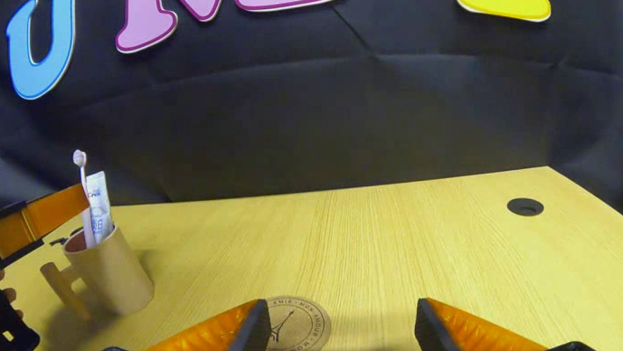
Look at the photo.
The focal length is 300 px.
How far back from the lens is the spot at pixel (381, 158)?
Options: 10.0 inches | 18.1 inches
18.1 inches

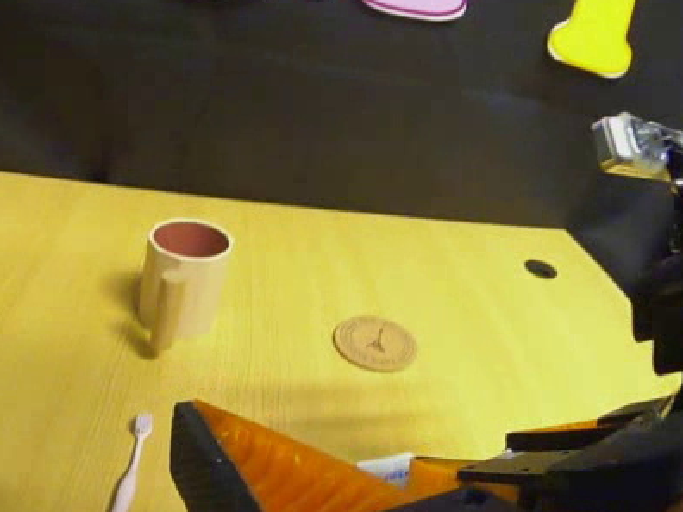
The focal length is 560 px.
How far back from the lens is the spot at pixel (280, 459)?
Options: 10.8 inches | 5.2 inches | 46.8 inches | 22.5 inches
5.2 inches

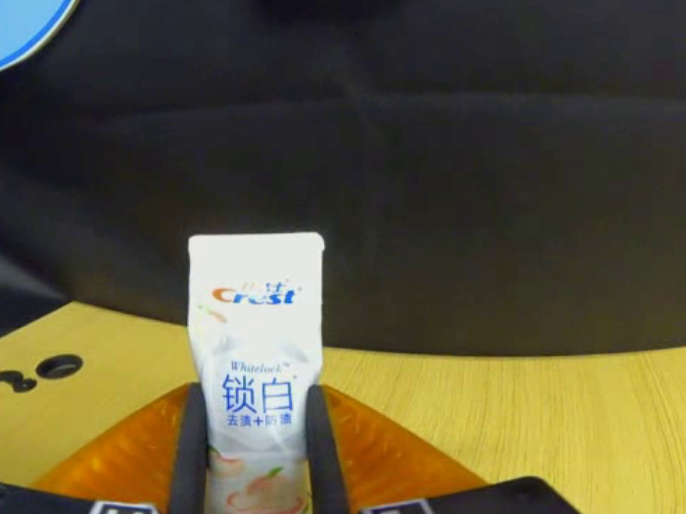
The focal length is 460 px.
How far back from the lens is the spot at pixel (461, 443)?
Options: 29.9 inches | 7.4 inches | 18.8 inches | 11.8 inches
11.8 inches

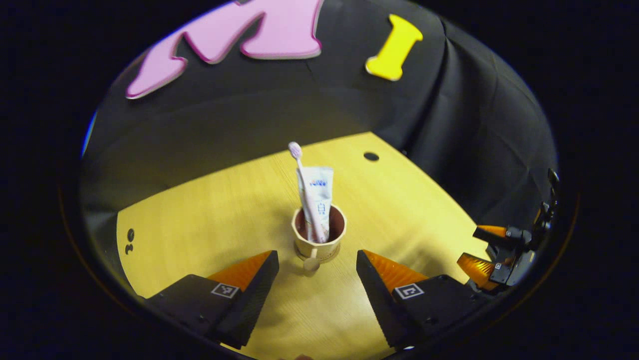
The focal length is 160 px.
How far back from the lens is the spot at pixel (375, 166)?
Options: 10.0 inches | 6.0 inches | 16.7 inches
16.7 inches

